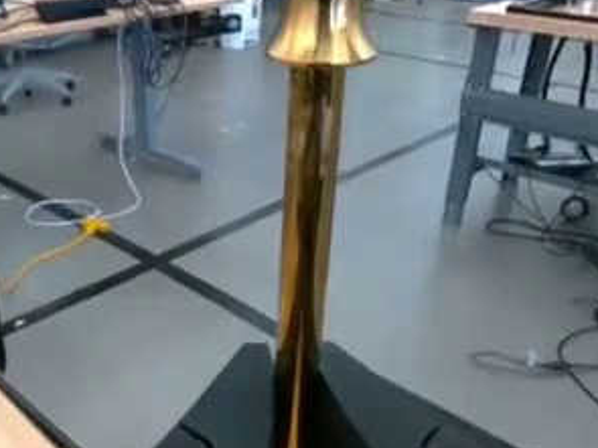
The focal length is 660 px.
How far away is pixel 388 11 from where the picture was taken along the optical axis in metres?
6.190

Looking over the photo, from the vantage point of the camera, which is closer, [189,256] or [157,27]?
[189,256]

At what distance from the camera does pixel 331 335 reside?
2034mm

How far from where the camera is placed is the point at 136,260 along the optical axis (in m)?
2.327

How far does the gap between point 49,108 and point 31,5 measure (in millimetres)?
1432

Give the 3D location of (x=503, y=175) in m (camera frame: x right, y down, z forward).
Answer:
(0.914, -0.216, 3.100)

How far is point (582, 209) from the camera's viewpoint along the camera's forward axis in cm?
286.9

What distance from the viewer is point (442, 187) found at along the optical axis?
305.5 centimetres

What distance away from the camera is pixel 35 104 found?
3.805 metres

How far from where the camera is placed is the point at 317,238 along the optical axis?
0.298 feet

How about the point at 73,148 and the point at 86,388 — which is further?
the point at 73,148

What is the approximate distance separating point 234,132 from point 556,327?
1998 millimetres

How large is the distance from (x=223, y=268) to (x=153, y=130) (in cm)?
101.9

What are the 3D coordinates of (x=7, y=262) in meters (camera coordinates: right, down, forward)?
(-1.063, 0.139, 2.257)

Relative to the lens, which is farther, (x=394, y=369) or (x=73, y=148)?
(x=73, y=148)

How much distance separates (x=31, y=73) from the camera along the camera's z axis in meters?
3.877

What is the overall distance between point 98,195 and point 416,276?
137.4cm

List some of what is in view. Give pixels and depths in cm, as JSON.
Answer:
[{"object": "gold candle stick holder", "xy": [307, 130], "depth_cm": 8.8}]
